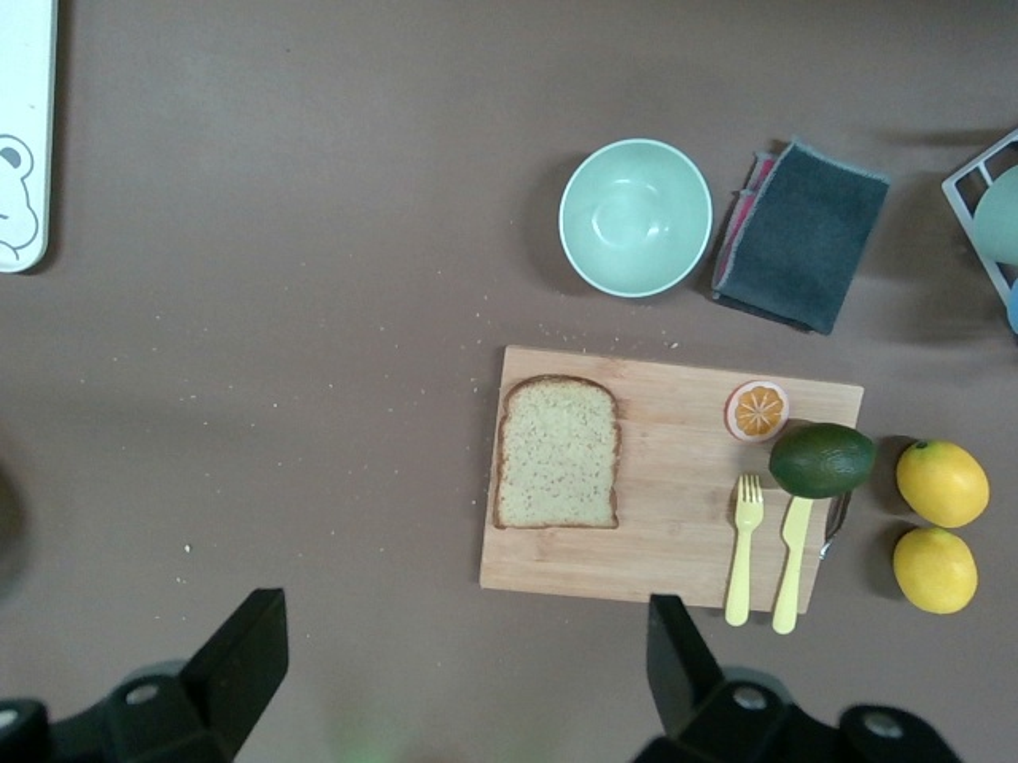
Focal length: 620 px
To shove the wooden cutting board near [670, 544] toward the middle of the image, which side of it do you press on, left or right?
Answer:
Right.
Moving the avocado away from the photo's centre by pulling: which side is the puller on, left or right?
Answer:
Right.
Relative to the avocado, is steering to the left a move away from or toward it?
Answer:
Away from.
